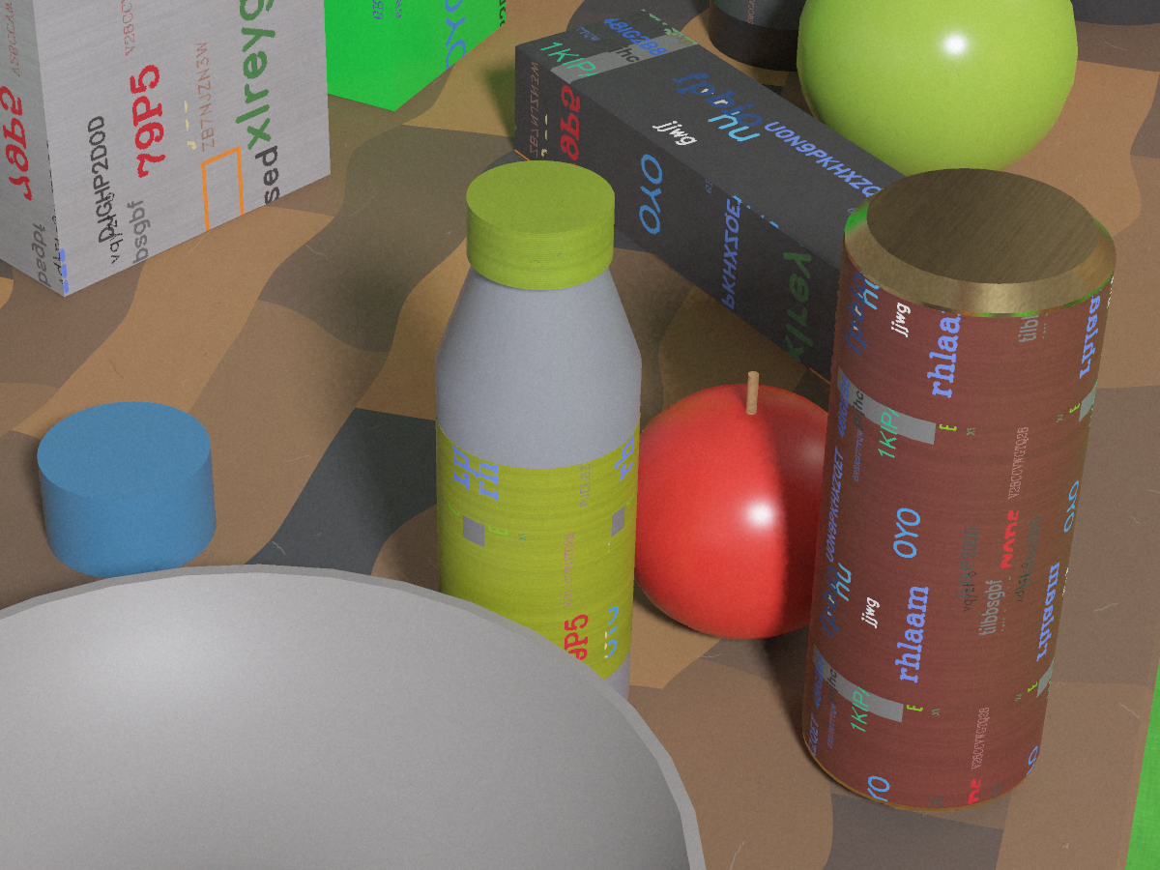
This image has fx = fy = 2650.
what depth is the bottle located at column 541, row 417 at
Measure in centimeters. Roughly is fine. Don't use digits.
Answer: Fifty-four centimetres.
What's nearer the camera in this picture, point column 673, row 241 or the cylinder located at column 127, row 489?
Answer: The cylinder located at column 127, row 489.
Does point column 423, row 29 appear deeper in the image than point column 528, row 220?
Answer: Yes.
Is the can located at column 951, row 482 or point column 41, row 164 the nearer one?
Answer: The can located at column 951, row 482.
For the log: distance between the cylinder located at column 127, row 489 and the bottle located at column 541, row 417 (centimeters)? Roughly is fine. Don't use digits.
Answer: Thirteen centimetres.
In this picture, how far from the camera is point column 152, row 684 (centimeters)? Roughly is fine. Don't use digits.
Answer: Fifty-seven centimetres.
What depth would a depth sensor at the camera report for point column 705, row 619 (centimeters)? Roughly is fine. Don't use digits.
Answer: Sixty centimetres.
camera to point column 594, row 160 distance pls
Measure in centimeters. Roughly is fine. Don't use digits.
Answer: Seventy-eight centimetres.
